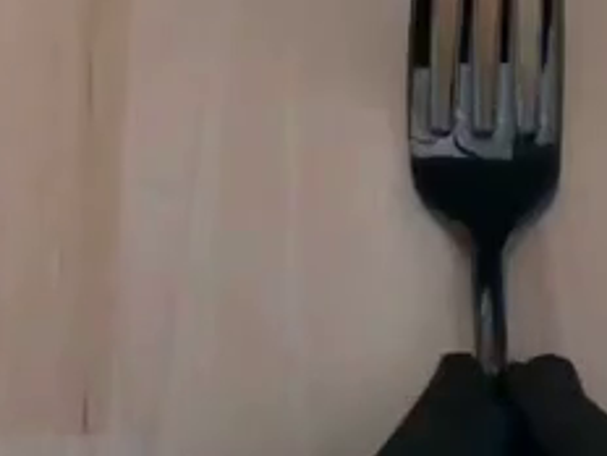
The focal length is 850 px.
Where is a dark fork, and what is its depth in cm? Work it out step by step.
Position in the image: (485, 137)
Edges: (409, 95), (561, 95)
Apparent size = 561 - 409 = 152 px
Actual size ≈ 1.9 cm
Depth = focal length · actual size / apparent size = 850 · 1.9 / 152 = 10.6 cm
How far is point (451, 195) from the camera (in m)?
0.105
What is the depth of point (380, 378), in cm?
10.1
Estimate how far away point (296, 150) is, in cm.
10.8
